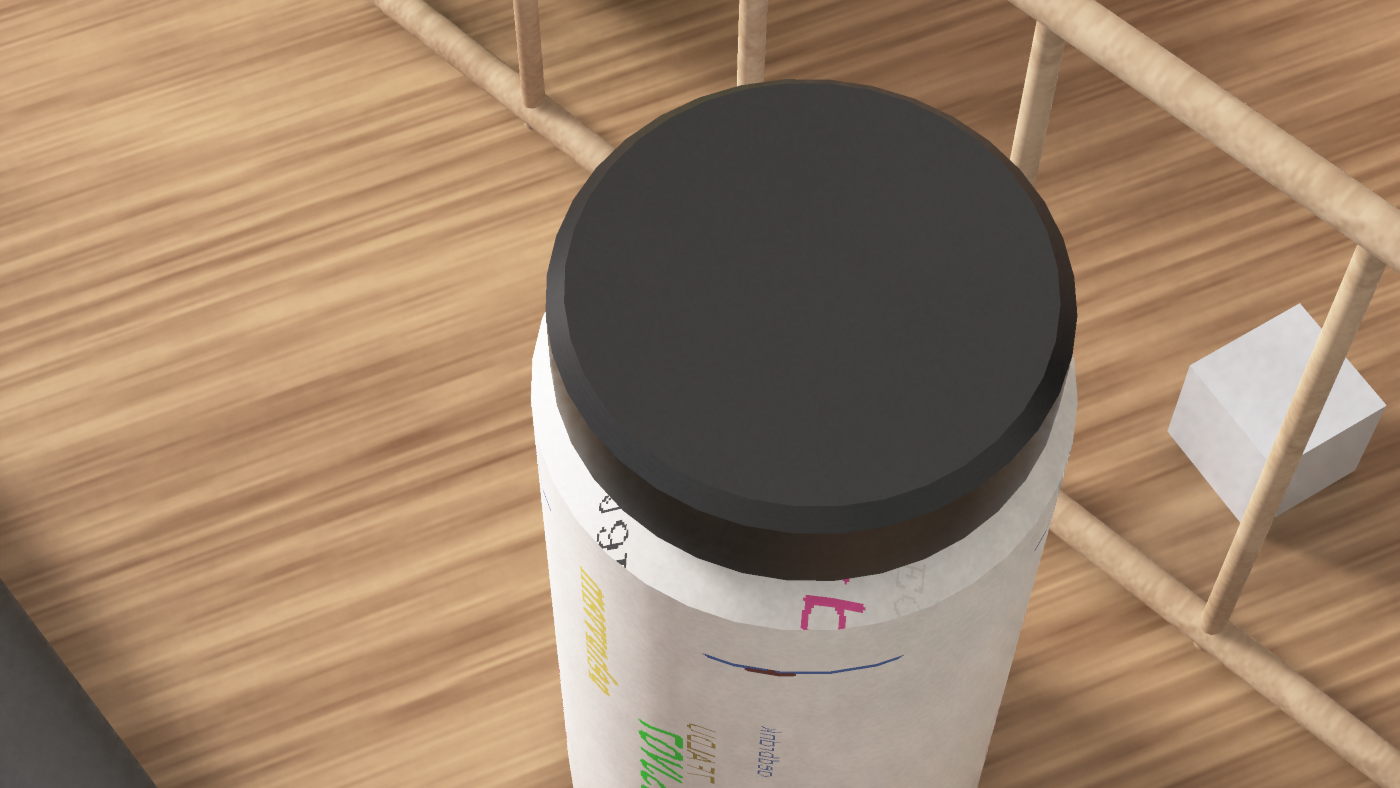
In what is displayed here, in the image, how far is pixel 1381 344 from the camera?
0.419 meters

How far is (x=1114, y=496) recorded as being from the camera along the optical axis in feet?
1.331

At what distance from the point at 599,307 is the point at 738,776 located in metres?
0.071

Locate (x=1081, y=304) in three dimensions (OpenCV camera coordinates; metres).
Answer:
(0.062, -0.014, 0.423)

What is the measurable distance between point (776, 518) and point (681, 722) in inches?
2.09

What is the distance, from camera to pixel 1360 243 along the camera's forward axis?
294 mm

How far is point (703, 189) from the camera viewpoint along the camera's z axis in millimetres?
275

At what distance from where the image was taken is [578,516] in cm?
27.8

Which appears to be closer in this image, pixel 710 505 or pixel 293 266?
pixel 710 505

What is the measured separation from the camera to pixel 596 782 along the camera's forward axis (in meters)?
0.347

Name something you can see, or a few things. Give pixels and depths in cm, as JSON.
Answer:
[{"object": "cube", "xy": [1254, 406], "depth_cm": 39.0}]

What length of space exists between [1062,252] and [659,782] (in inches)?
3.62

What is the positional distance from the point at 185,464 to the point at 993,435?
0.184 meters

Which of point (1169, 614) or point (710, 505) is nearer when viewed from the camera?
point (710, 505)

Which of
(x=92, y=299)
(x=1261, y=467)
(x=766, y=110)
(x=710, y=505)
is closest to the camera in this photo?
(x=710, y=505)

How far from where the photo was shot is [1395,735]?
0.387 m

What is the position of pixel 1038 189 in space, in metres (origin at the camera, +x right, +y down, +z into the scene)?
(0.056, -0.034, 0.434)

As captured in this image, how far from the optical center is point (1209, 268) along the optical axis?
426 millimetres
